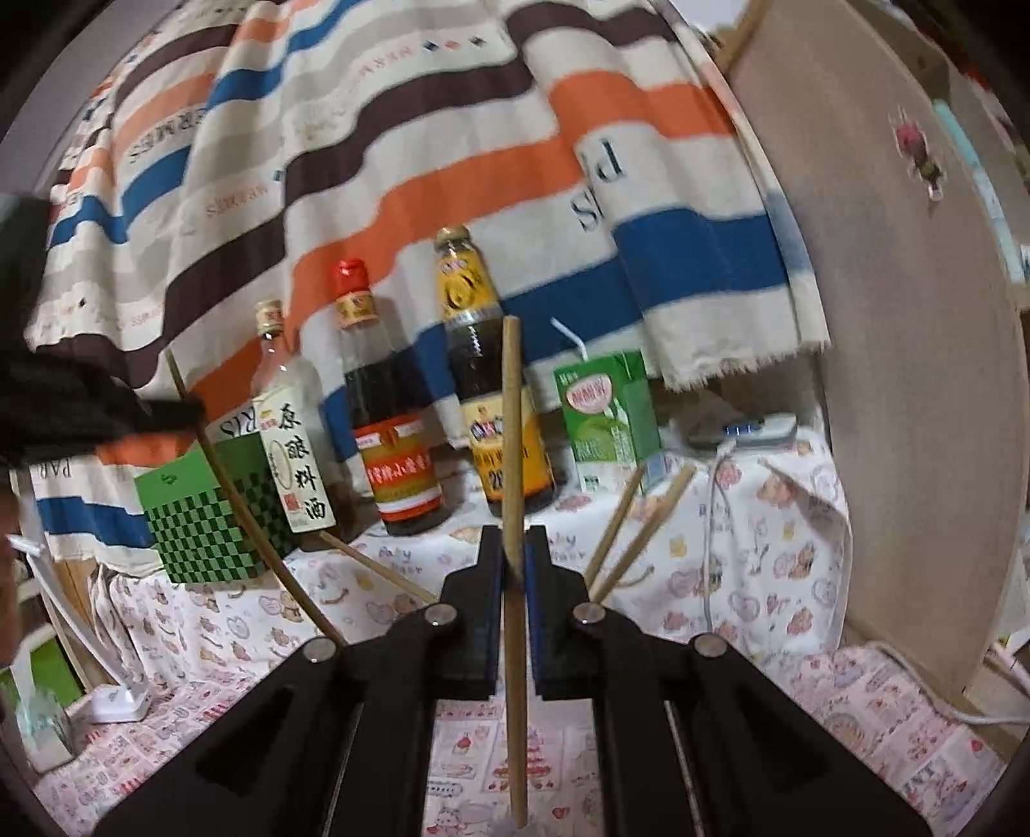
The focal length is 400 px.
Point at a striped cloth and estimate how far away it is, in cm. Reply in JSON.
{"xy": [262, 143], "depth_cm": 32.9}
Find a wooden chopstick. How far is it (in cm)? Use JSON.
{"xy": [660, 516], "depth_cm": 18.0}
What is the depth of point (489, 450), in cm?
30.1
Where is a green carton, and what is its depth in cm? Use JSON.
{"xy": [606, 393], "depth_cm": 28.3}
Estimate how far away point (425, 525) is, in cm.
33.1
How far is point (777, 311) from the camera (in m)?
0.240
